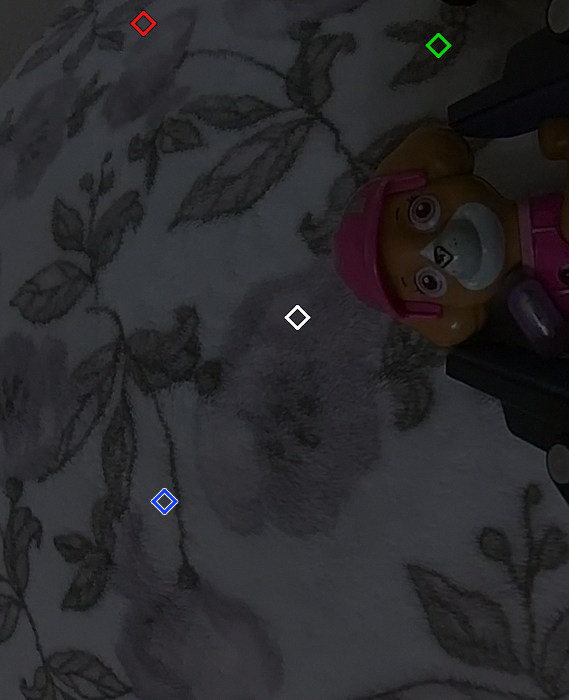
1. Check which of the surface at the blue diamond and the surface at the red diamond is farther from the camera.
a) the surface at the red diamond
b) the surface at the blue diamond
a) the surface at the red diamond
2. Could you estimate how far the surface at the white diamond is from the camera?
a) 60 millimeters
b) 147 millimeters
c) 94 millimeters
b) 147 millimeters
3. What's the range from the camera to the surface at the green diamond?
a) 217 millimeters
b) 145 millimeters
b) 145 millimeters
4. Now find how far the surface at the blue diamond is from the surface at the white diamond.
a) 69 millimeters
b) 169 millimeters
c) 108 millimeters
a) 69 millimeters
